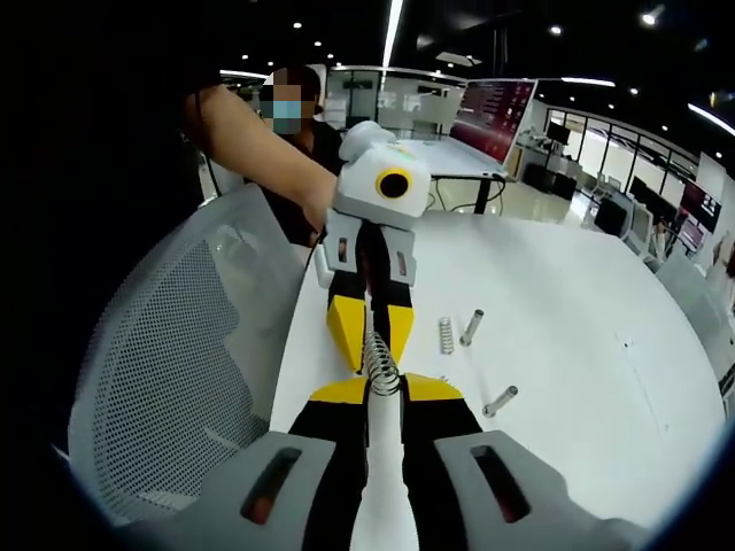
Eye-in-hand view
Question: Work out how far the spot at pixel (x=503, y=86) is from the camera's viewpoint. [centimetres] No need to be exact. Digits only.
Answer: 41

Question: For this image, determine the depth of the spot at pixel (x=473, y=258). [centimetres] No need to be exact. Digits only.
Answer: 46

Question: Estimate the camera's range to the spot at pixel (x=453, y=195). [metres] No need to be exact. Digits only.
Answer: 3.02

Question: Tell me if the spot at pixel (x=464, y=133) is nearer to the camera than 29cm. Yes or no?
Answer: No

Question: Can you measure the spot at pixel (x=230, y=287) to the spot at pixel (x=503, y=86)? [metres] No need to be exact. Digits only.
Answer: 0.70

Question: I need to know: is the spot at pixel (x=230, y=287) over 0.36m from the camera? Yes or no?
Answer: No

